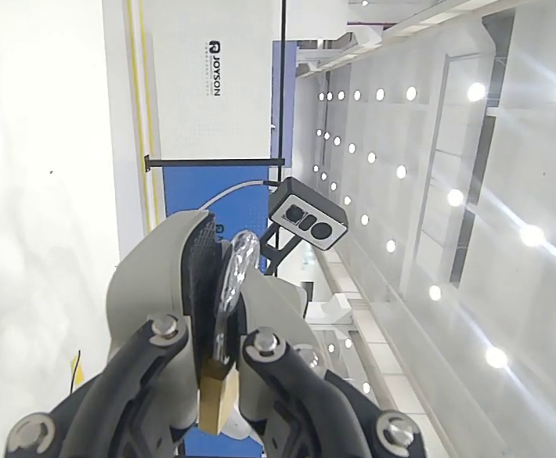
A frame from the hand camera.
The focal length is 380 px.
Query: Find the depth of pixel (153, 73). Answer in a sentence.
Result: The scene depth at pixel (153, 73) is 2.94 m.
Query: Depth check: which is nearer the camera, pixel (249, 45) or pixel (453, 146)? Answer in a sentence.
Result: Of pixel (249, 45) and pixel (453, 146), nearest the camera position is pixel (249, 45).
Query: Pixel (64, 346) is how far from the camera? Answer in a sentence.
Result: The camera is separated from pixel (64, 346) by 0.46 m.
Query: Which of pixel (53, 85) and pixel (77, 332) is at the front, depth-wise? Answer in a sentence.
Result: The nearer to the camera, of pixel (53, 85) and pixel (77, 332), is pixel (53, 85).
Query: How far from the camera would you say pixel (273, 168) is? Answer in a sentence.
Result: The camera is separated from pixel (273, 168) by 3.33 m.
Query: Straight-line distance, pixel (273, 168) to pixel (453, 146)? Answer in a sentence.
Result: The direct distance between pixel (273, 168) and pixel (453, 146) works out to 2.95 m.
